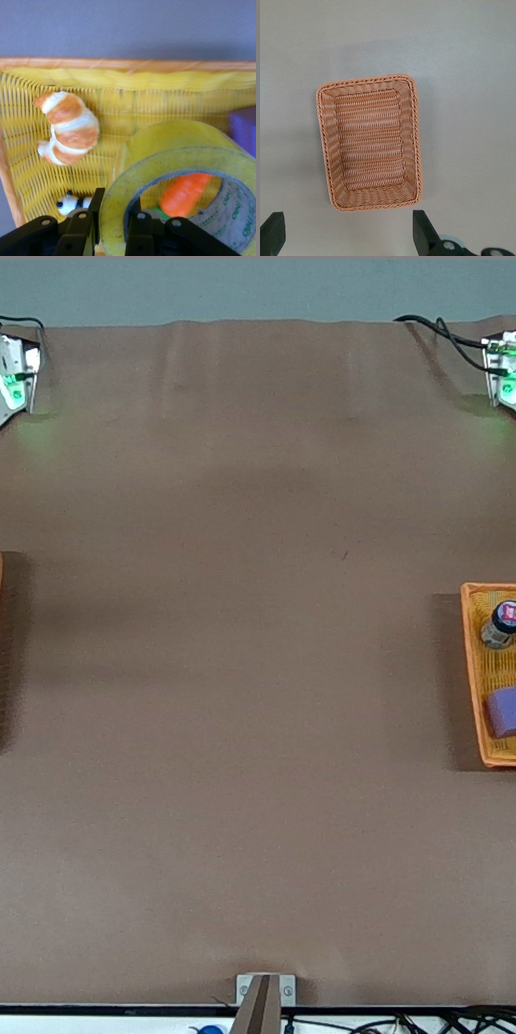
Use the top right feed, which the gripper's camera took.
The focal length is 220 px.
<question>Would the gripper have to move left or right to meet the basket at [371, 143]?</question>
<answer>right</answer>
<question>How far ahead of your fingertips is the basket at [371, 143], counting only the way the gripper faces? I need it in m.</question>
<answer>0.44</answer>
